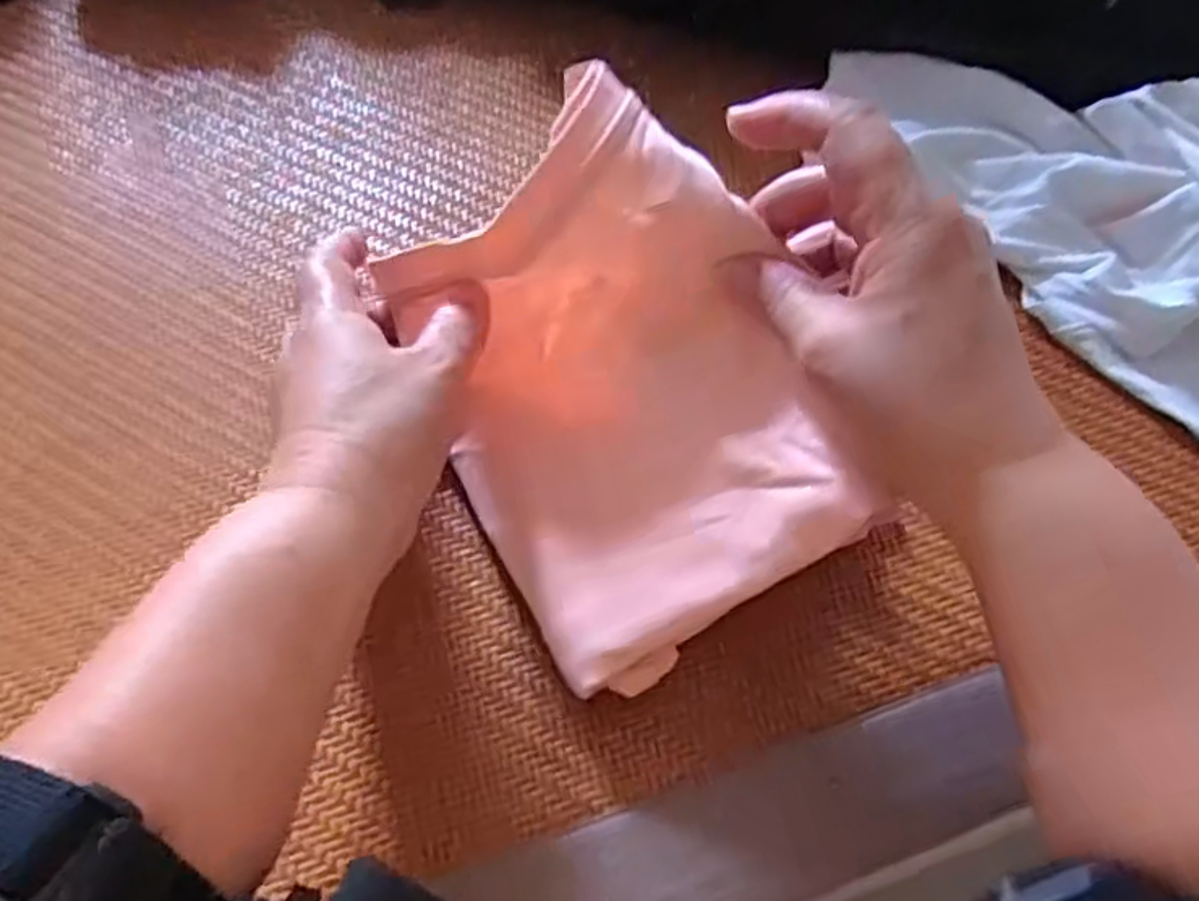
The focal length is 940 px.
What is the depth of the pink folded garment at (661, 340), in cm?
31.7
